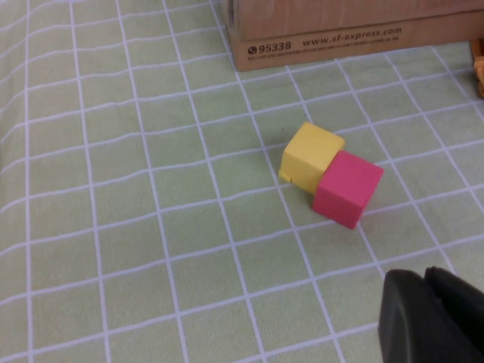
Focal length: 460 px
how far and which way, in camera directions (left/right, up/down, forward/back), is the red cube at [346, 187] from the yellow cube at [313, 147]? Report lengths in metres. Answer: right by 0.021 m, down by 0.030 m, back by 0.019 m
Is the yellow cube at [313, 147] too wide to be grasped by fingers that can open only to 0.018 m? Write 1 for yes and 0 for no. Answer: 1
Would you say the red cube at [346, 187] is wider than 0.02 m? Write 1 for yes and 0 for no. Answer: 1
